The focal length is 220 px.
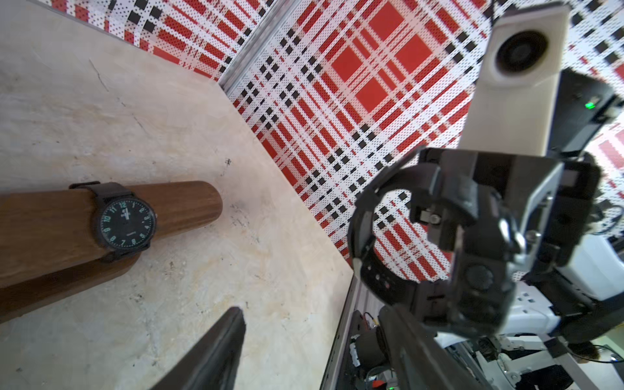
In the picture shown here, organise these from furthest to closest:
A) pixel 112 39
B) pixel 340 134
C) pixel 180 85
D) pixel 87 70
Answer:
1. pixel 340 134
2. pixel 180 85
3. pixel 112 39
4. pixel 87 70

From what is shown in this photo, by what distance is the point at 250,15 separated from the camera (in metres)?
0.646

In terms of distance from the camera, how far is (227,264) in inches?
12.91

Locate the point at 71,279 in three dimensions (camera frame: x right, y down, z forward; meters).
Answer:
(-0.198, 0.066, 0.178)

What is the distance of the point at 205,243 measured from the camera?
32.0cm

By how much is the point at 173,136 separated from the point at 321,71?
47.4cm

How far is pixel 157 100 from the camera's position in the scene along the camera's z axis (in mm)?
424

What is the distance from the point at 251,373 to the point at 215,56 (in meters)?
0.754

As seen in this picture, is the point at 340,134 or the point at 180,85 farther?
the point at 340,134

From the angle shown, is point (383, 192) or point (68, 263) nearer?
point (383, 192)

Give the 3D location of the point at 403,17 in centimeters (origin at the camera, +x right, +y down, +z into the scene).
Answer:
(24.2, -45.0, 60.1)

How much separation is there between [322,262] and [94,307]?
1.347ft

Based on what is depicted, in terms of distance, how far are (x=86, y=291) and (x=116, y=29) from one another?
0.540m

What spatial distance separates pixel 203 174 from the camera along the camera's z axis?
0.402m

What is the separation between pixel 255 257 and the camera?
0.377m

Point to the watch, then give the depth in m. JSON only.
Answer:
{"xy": [126, 224], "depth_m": 0.168}

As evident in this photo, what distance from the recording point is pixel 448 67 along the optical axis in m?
0.588

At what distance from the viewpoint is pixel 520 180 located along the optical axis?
0.386 ft
